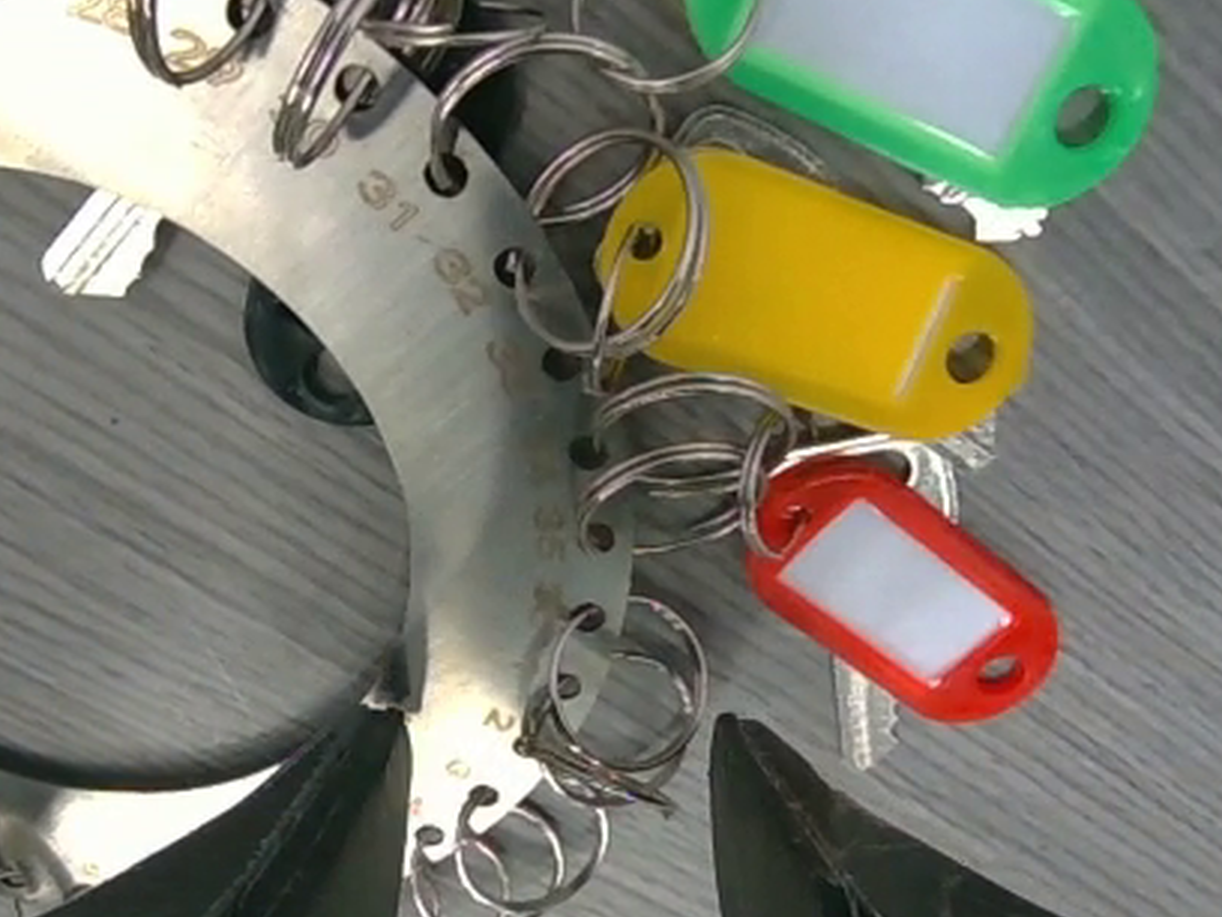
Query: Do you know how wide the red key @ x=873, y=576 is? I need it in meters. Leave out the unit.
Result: 0.022
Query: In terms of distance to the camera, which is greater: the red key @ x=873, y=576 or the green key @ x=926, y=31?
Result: red key
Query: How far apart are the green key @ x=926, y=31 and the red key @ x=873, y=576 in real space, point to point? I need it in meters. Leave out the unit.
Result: 0.061
